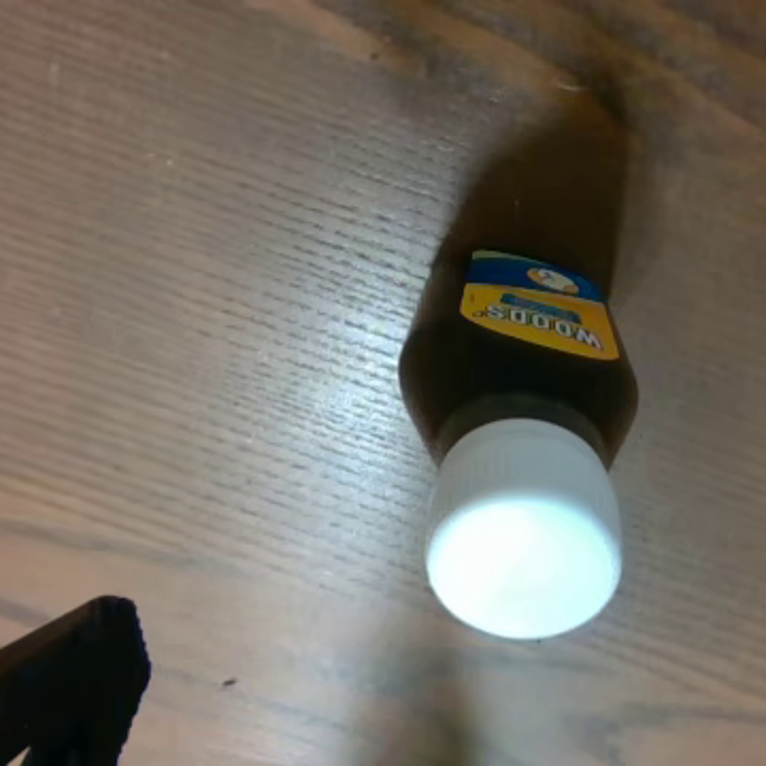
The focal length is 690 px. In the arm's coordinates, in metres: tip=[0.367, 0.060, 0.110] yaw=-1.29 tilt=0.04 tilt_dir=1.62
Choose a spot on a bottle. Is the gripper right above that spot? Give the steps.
Bottle: pixel (513, 369)
Going straight down, the gripper lands at: (457, 577)
Gap right in the image ≈ 0.009 m
Gap up in the image ≈ 0.018 m
Image right, in the arm's axes = (cos(yaw), sin(yaw)) = (cos(-1.29), sin(-1.29)) = (0.277, -0.961)
Image up, in the arm's axes = (-sin(yaw), cos(yaw)) = (0.961, 0.277)
Move = gap right * image right + gap up * image up = 0.009 * (0.277, -0.961) + 0.018 * (0.961, 0.277) = (0.020, -0.004) m
New position = tip + move = (0.367, 0.060) + (0.020, -0.004) = (0.387, 0.056) m
Distance to move = sqrt(0.020^2 + (-0.004)^2) = 0.02040 m
Lined up (within 0.02 m)? 0.02040 >= 0.02, so no
